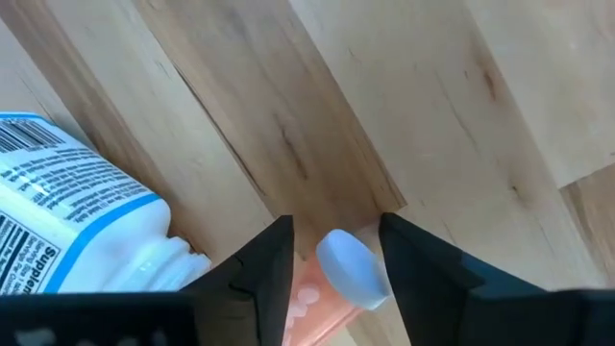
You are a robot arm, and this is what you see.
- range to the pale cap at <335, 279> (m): 0.103
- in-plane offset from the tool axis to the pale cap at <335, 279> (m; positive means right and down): (-0.003, 0.013)
